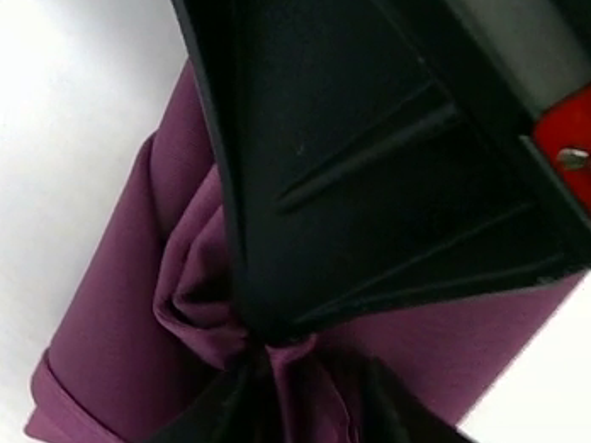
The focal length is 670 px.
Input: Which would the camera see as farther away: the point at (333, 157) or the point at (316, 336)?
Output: The point at (316, 336).
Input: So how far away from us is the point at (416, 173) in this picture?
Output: 8.8 cm.
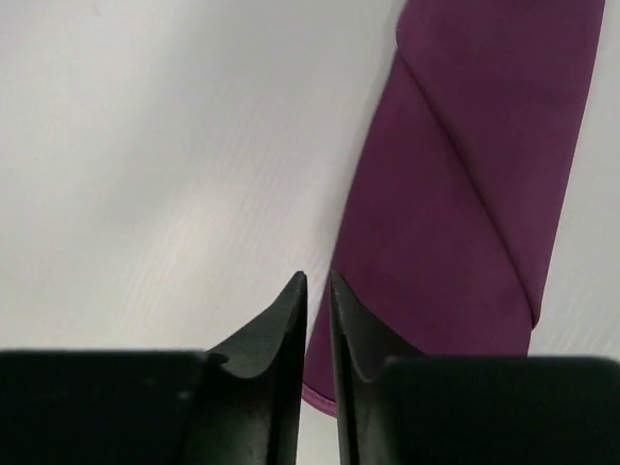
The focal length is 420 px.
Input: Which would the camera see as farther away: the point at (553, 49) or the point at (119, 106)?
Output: The point at (119, 106).
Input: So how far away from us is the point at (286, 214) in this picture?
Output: 21.9 cm.
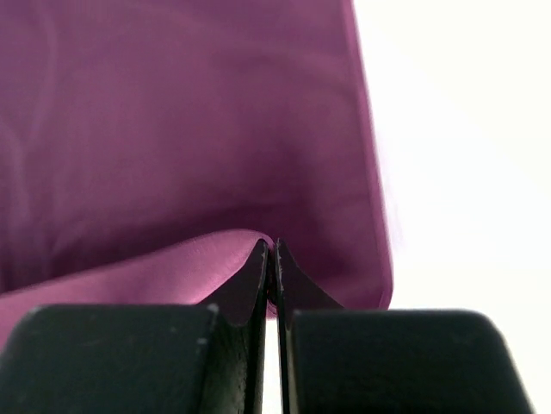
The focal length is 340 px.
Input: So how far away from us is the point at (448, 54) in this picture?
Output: 21.3 cm.
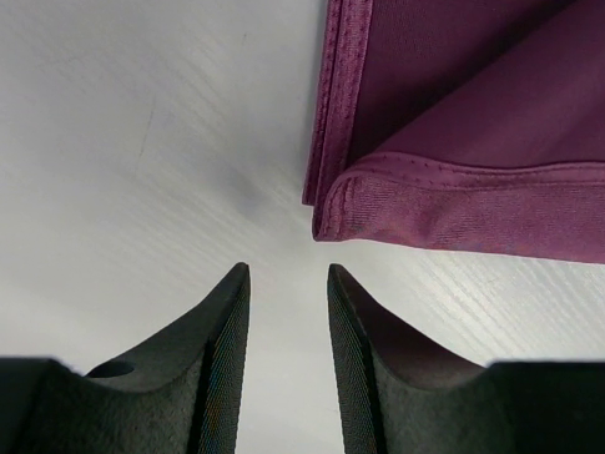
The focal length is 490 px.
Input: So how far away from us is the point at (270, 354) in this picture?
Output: 20.5 cm.
